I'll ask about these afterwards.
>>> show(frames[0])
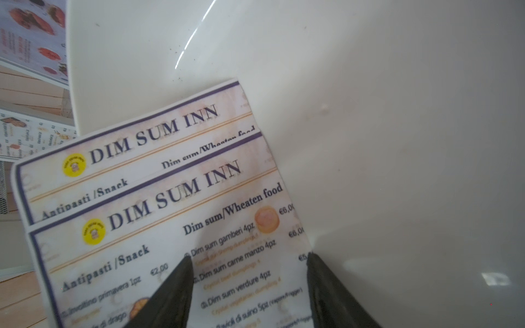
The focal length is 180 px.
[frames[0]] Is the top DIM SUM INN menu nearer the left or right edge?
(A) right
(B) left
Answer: (B) left
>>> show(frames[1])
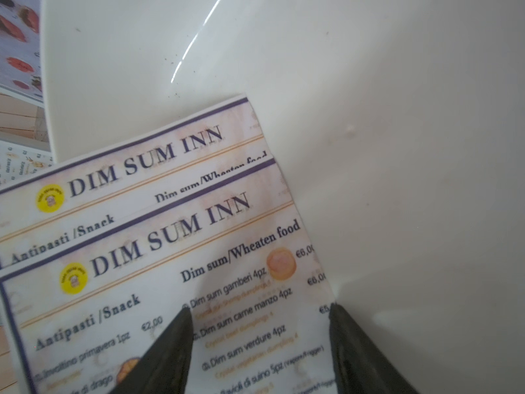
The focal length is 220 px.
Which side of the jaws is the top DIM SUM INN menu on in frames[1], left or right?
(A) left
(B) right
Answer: (A) left
